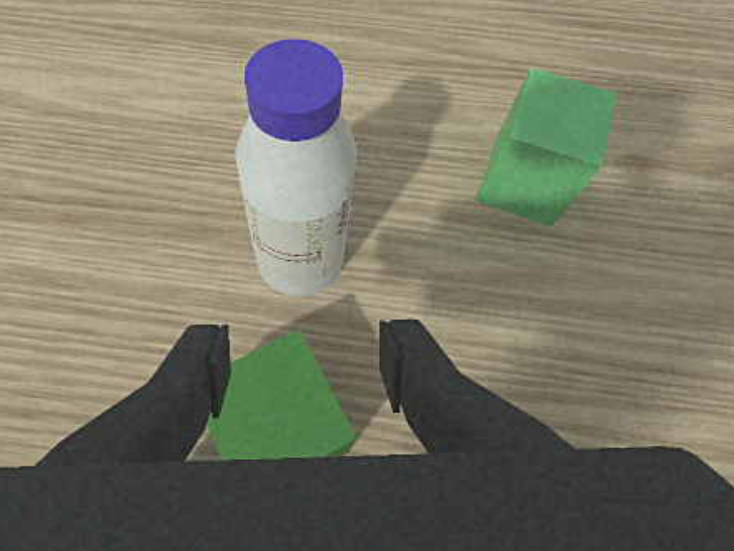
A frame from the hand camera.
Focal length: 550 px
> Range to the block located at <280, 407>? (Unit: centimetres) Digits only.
20.0
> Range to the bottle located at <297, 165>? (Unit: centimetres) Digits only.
17.6
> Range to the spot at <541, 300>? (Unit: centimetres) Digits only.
27.9
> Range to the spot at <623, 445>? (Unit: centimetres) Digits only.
25.4
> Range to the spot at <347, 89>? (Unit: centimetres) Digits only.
32.3
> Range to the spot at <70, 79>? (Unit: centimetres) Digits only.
30.8
